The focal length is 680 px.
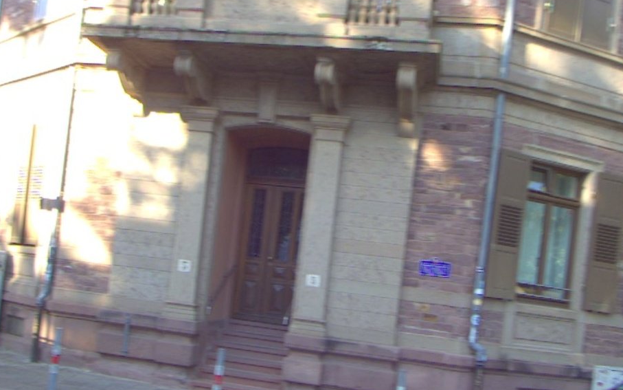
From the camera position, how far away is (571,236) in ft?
34.0

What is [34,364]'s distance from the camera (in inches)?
407

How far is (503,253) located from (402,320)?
65.9 inches

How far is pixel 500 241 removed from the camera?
31.3 ft

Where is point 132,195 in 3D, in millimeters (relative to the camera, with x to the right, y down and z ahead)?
(-2739, 28, 10415)

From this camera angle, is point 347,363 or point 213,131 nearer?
point 347,363

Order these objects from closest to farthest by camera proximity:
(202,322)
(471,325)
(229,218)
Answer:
(471,325) < (202,322) < (229,218)

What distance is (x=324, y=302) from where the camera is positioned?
31.4 ft

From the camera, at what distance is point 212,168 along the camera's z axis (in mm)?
10337

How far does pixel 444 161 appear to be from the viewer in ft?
32.0

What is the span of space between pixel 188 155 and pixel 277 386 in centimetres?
355

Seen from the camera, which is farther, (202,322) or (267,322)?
(267,322)

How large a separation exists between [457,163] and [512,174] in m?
0.79

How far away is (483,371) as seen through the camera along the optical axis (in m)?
9.23

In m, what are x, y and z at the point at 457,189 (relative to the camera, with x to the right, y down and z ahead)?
(2.05, -0.05, 9.65)

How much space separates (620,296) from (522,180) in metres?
2.54

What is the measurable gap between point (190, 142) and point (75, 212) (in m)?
2.19

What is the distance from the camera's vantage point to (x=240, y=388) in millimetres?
9674

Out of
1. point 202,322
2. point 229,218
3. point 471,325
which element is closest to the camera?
point 471,325

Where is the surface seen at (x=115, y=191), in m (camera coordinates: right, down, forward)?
(-3.05, -0.04, 10.60)

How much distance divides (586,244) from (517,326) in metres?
1.68

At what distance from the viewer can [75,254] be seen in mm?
10574
